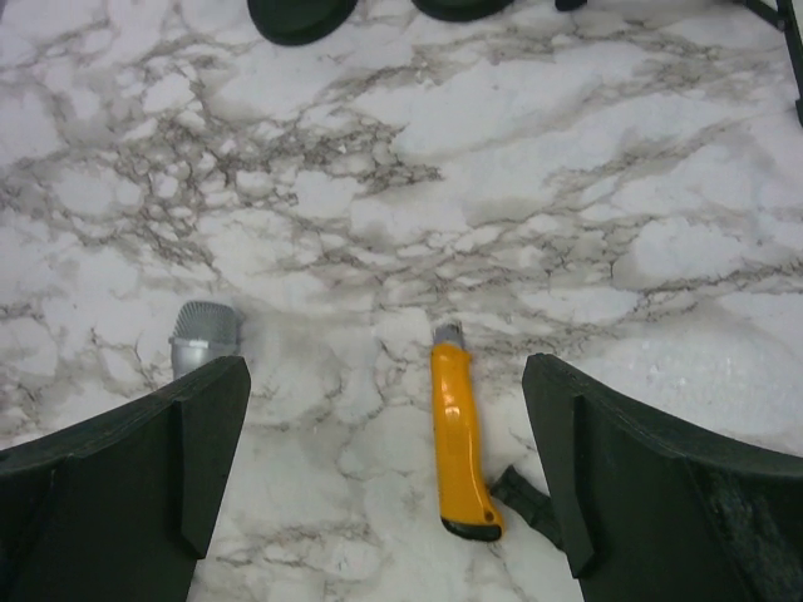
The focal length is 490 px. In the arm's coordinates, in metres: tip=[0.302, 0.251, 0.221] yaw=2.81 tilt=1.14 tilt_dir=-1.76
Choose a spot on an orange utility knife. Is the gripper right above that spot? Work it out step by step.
Orange utility knife: at (469, 514)
Spot straight below the gripper: (477, 400)
Error right in the image ≈ -0.007 m
Error up in the image ≈ -0.070 m
Image right, in the arm's axes = (cos(yaw), sin(yaw)) = (cos(2.81), sin(2.81)) = (-0.946, 0.326)
Image up, in the arm's axes = (-sin(yaw), cos(yaw)) = (-0.326, -0.946)
Move = error right × image right + error up × image up = -0.007 × (-0.946, 0.326) + (-0.070) × (-0.326, -0.946) = (0.029, 0.064) m
New position = tip + move = (0.302, 0.251) + (0.029, 0.064) = (0.331, 0.315) m
Distance to move = √(0.029² + 0.064²) = 0.070 m
Lined up (within 0.02 m)? 0.070 ≥ 0.02, so no
